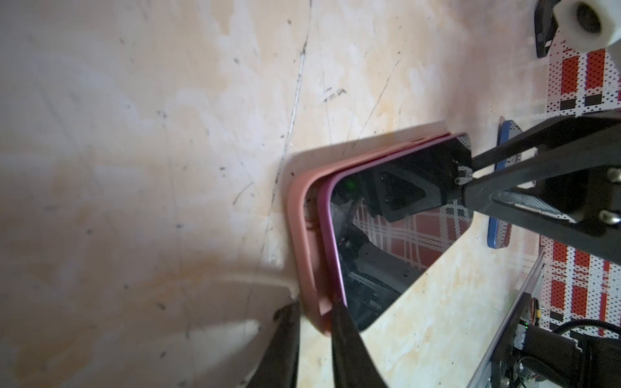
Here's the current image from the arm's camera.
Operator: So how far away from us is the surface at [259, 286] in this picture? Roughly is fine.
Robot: 9 cm, roughly.
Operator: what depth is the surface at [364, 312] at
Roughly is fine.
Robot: 11 cm from the camera.
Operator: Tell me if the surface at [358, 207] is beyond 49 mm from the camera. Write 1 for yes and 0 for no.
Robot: 1
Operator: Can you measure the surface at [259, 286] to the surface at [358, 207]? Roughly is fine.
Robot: ~5 cm
